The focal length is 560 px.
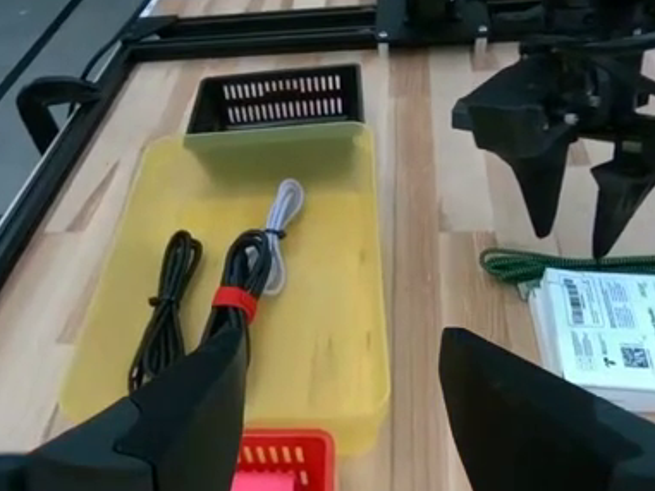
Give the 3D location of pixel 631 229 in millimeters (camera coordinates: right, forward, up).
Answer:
(235, 443, 12)

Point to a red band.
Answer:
(234, 303)

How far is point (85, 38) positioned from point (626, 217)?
3004mm

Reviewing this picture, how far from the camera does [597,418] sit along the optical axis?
0.230 feet

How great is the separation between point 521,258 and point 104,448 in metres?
0.385

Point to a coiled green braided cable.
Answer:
[621, 265]

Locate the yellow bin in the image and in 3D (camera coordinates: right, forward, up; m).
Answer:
(356, 201), at (0.025, 0.489, 0.038)

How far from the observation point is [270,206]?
496 mm

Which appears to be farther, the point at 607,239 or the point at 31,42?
the point at 31,42

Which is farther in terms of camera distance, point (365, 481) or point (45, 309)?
point (45, 309)

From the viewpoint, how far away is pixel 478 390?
3.51 inches

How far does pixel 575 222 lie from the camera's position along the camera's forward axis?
17.81 inches

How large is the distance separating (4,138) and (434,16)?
215.3cm

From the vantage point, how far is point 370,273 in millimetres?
428

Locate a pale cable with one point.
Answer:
[286,217]

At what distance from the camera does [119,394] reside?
0.374m

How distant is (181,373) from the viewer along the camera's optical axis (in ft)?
0.269

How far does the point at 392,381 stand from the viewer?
0.370 meters

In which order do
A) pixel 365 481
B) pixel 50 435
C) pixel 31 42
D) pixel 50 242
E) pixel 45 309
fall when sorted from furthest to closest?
pixel 31 42 > pixel 50 242 > pixel 45 309 > pixel 50 435 > pixel 365 481

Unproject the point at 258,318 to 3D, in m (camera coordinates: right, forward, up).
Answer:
(-0.052, 0.414, -0.055)

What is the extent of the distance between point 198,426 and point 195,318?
359mm
